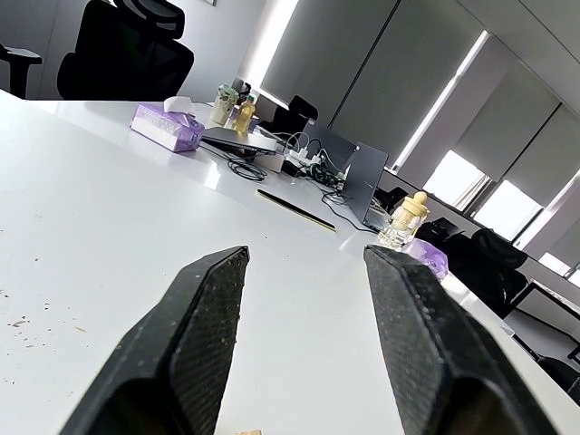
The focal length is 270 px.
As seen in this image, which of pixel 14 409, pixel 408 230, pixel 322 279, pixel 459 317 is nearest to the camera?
pixel 459 317

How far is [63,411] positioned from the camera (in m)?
0.136

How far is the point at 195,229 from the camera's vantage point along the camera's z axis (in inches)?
13.81

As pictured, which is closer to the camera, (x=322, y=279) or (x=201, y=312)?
(x=201, y=312)

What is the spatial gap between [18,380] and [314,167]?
110.1cm

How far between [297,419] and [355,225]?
2.304ft

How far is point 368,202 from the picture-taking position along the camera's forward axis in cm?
89.4

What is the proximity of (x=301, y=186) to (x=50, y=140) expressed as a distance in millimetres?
679

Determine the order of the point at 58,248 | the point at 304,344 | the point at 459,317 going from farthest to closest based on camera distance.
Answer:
the point at 304,344, the point at 58,248, the point at 459,317

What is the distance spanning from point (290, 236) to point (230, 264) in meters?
0.418

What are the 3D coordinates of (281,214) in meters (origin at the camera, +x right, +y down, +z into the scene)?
(-0.040, -0.045, 0.582)

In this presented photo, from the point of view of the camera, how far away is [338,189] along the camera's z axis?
1.263 m

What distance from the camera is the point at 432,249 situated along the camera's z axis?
0.805 metres

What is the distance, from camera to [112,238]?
0.858 feet

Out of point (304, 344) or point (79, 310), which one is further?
point (304, 344)

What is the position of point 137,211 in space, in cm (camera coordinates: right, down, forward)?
(-18.9, -2.8, 31.9)

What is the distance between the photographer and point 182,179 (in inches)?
18.41

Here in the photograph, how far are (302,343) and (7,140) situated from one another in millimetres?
394

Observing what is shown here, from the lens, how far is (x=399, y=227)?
80.8 centimetres

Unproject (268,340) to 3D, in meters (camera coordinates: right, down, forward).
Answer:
(-0.029, 0.096, 0.252)

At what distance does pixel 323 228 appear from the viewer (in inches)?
25.81

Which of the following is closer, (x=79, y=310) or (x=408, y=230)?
(x=79, y=310)

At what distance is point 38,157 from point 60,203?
0.095 m
